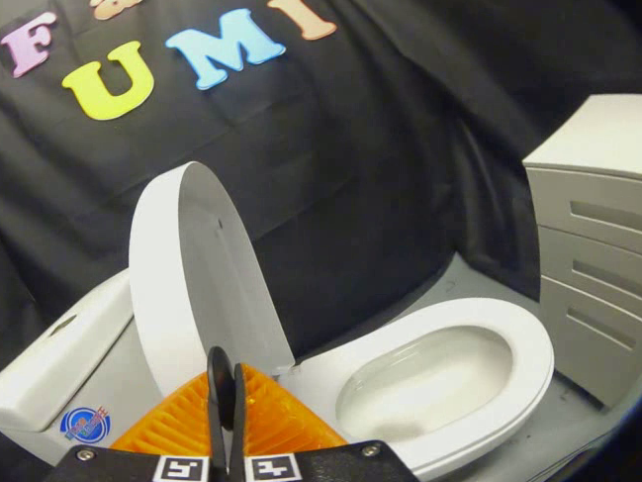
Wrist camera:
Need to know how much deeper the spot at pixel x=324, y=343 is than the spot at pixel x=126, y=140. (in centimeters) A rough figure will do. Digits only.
32
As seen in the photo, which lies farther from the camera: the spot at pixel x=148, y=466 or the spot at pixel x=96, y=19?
spot at pixel x=96, y=19
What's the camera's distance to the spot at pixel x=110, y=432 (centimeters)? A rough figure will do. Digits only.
19
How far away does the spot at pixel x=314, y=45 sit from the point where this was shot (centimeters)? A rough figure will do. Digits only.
99
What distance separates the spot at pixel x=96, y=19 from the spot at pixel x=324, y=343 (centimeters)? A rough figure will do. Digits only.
164
